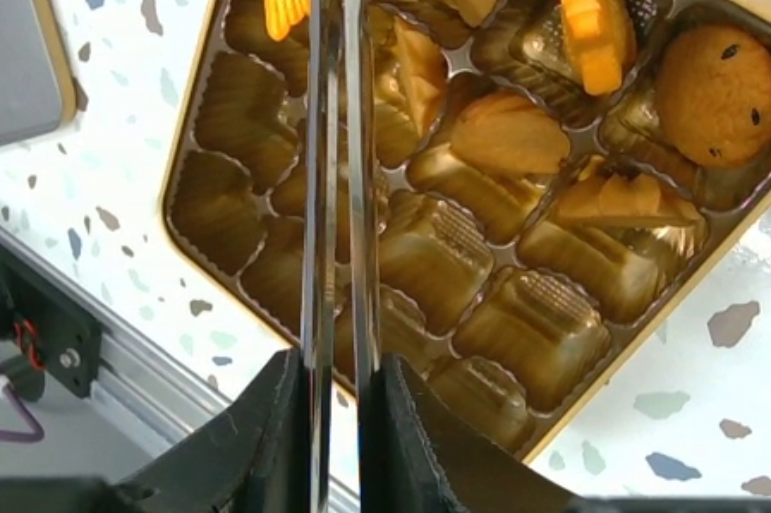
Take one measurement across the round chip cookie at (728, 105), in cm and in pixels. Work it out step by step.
Actual size ≈ 3.9 cm
Edge pixels: (666, 49), (770, 142)
Apparent size = √((770 − 666)² + (142 − 49)²) = 140 px
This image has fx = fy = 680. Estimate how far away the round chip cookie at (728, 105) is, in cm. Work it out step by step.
Distance from the camera = focal length × actual size / apparent size = 680 × 3.9 / 140 = 18.9 cm
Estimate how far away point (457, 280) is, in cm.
26.3
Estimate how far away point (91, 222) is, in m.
0.413
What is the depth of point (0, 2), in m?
0.382
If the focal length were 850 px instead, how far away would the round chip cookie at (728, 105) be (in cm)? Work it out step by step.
Distance from the camera = focal length × actual size / apparent size = 850 × 3.9 / 140 = 23.7 cm
